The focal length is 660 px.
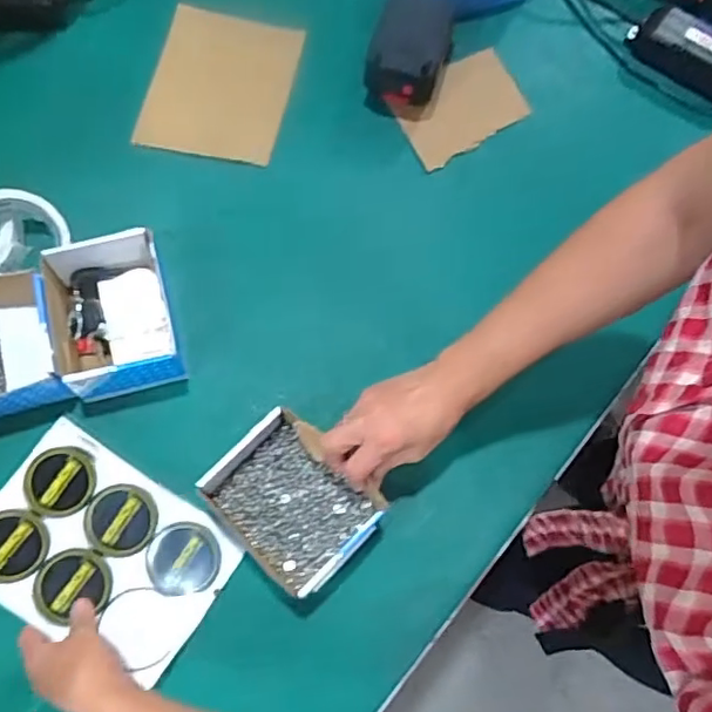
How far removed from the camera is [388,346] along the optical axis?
74.6 centimetres

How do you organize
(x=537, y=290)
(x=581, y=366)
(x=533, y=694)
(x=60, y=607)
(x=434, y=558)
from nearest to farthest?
(x=537, y=290), (x=60, y=607), (x=434, y=558), (x=581, y=366), (x=533, y=694)

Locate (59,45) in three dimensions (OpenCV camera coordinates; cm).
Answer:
(-34.0, -35.4, 76.6)

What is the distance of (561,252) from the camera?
49.7 cm

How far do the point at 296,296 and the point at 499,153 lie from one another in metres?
0.266

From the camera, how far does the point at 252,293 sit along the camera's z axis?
2.307ft

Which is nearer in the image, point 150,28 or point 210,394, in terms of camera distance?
point 210,394

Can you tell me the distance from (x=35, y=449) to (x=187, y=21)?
1.659ft

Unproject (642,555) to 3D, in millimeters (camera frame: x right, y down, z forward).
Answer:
(130, 92, 306)

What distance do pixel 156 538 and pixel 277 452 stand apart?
138 millimetres

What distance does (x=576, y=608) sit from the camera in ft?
2.032

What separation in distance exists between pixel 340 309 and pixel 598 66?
1.301ft

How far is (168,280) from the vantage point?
26.01 inches

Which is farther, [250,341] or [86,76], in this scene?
[86,76]

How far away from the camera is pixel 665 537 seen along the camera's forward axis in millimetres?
292

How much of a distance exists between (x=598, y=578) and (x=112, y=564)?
0.423 meters

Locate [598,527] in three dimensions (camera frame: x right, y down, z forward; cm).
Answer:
(19.9, 14.2, 55.1)

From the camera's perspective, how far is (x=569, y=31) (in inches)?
31.27

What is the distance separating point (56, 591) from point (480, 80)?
2.347 feet

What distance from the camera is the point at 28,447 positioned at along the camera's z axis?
24.47 inches

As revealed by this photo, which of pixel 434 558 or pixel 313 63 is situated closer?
pixel 434 558

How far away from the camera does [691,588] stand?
10.51 inches

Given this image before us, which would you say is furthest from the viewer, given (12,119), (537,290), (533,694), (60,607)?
(533,694)
